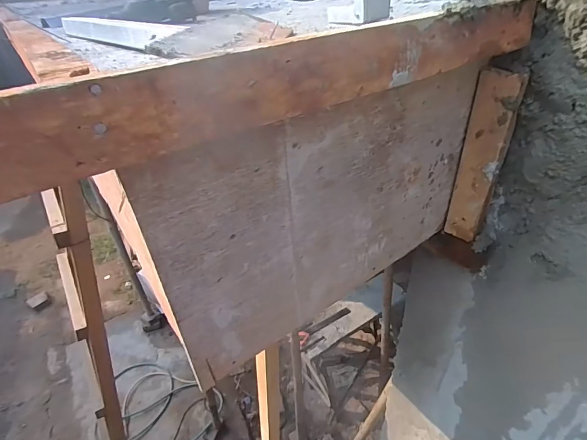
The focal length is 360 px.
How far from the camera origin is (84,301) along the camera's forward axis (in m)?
1.360

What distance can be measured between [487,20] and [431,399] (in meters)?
0.982

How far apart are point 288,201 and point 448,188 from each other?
0.365 metres

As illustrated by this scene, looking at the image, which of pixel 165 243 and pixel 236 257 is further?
pixel 236 257

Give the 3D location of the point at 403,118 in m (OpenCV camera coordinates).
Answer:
(0.146, -0.134, 0.482)

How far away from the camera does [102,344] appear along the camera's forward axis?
1459 millimetres

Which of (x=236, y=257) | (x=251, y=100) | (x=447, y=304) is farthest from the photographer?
(x=447, y=304)

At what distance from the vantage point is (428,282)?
0.857 metres

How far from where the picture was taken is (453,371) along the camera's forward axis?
925 mm

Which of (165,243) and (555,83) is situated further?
(555,83)

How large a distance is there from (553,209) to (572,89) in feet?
0.589

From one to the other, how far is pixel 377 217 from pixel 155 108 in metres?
0.373

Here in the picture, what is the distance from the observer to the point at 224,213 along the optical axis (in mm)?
373

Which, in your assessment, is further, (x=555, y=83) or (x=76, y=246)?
(x=76, y=246)

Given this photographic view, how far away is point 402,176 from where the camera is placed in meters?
0.544

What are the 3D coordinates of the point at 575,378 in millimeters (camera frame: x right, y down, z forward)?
(503, 284, 651)

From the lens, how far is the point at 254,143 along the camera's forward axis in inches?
14.32

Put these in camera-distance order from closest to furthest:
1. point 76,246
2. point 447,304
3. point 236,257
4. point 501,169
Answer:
point 236,257 → point 501,169 → point 447,304 → point 76,246

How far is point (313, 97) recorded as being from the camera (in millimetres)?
327

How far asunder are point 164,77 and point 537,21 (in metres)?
0.507

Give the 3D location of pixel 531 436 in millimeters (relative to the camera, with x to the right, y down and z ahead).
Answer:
(516, 468, 789)

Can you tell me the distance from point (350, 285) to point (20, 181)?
466 millimetres

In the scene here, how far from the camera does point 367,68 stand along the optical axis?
0.351 m
